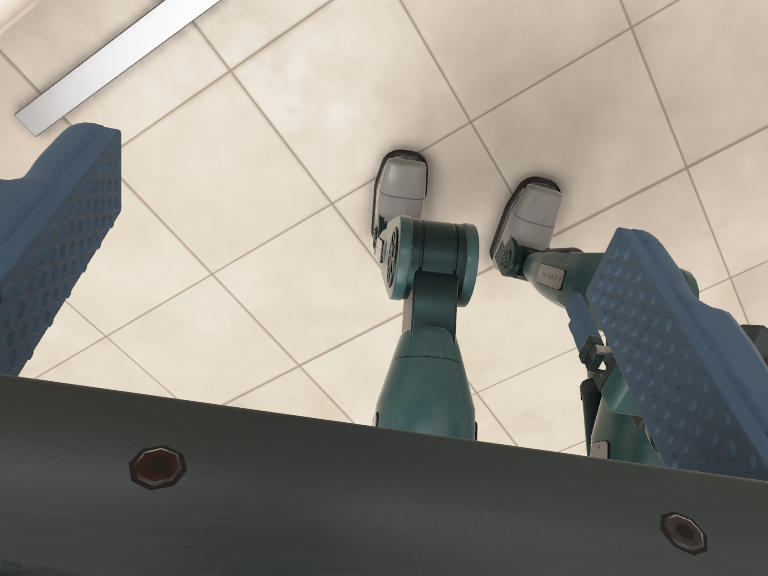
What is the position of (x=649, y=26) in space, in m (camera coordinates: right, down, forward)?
(0.439, -0.433, 1.100)

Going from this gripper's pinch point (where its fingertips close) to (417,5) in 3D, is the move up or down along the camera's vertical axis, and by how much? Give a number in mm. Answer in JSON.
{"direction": "up", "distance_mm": 440}

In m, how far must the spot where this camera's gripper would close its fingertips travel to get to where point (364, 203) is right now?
1.135

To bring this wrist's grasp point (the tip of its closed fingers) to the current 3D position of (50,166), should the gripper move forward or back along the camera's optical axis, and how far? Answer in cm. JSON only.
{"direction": "back", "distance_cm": 3.3}

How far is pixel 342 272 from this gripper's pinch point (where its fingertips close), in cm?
121.8

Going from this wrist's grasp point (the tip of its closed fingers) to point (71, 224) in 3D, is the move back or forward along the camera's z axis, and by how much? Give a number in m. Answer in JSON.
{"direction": "back", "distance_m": 0.035}

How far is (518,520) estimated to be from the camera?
0.062m

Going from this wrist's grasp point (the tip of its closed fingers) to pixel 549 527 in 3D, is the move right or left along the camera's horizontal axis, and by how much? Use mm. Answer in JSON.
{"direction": "right", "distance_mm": 18}

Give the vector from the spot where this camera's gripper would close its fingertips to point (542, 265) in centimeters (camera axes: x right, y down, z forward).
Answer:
(25.2, -1.9, 89.4)

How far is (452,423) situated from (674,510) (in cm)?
63.8

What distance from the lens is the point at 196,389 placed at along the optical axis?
5.068 ft

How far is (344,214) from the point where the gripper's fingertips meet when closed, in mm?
1147

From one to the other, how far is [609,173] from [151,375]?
1075 mm

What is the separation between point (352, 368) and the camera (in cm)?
151.9

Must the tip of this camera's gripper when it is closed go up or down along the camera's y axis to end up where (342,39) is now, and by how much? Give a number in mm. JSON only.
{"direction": "up", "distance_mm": 395}

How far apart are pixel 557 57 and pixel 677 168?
331 mm

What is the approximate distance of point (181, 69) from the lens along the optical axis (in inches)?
44.19

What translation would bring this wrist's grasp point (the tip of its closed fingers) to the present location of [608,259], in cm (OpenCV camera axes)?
(5.5, 0.9, 0.4)

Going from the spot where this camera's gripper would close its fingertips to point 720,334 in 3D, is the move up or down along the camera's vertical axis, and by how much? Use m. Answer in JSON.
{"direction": "down", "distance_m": 0.025}

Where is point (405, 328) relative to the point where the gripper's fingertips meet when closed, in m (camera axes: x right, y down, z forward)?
(0.028, 0.064, 0.636)
